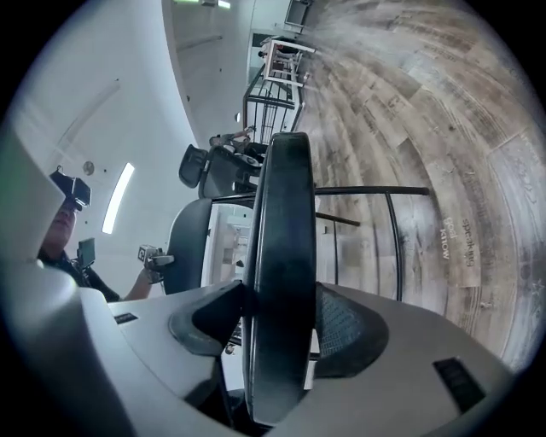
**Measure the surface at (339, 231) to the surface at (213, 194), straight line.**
About 91.3 centimeters

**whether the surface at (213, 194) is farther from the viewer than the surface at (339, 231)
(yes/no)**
Yes

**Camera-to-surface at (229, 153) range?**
About 99.3 centimeters

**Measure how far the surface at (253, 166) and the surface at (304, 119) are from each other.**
About 123.5 centimeters

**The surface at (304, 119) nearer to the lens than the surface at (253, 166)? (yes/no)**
No

